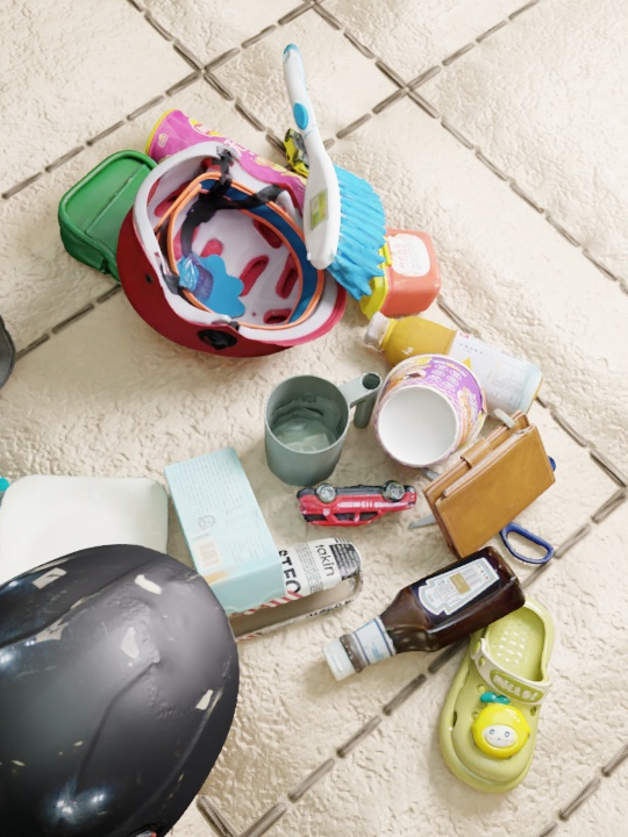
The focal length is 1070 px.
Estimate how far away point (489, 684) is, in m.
0.95
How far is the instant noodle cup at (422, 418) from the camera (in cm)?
105.8
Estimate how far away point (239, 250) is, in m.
1.04
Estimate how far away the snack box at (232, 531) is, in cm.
101.4
